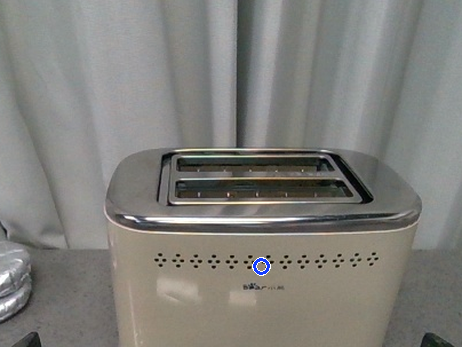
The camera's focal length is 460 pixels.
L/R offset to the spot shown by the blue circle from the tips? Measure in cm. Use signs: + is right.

4.8

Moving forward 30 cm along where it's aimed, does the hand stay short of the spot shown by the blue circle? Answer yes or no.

No.

